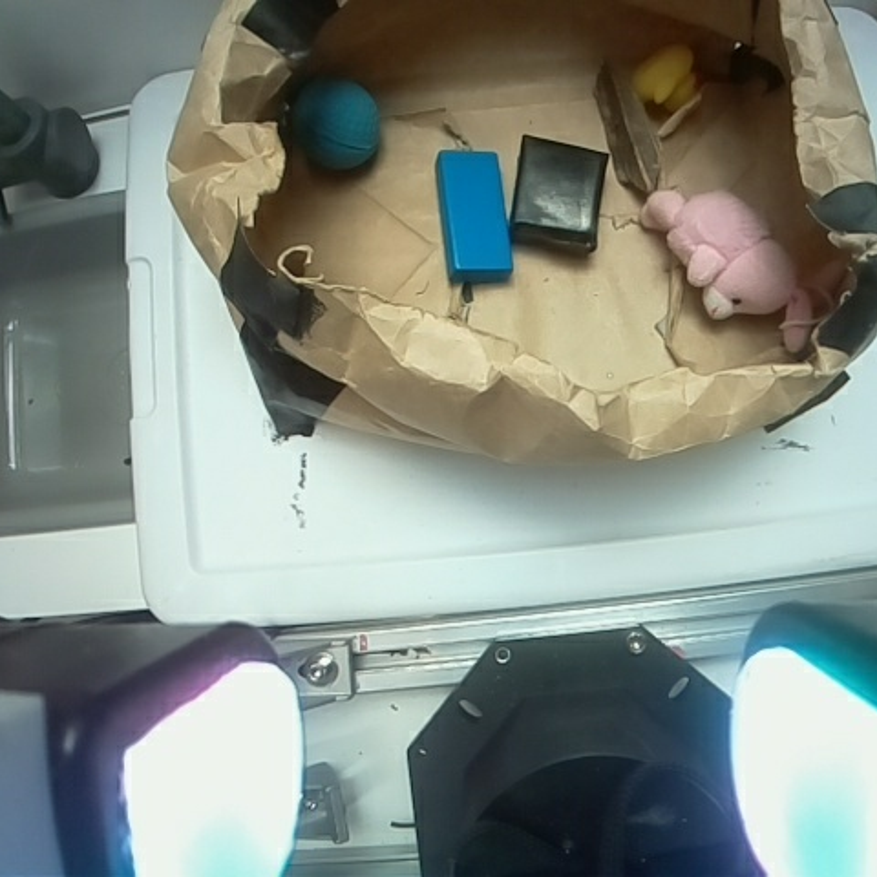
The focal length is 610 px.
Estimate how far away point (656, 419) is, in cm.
20.1
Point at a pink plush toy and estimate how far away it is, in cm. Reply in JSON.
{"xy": [742, 269], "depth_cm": 26.8}
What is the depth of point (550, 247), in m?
0.30
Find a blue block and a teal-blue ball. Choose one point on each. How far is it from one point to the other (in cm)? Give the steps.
Blue block: at (475, 227), depth ~ 28.8 cm
Teal-blue ball: at (333, 114), depth ~ 27.8 cm
Gap in the image plane ~ 8.5 cm
Depth gap = 28.8 - 27.8 = 1.0 cm
Straight-line distance = sqrt(gap in the image plane**2 + depth gap**2) = sqrt(8.5**2 + 1.0**2) = 8.6 cm
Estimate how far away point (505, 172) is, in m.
0.30
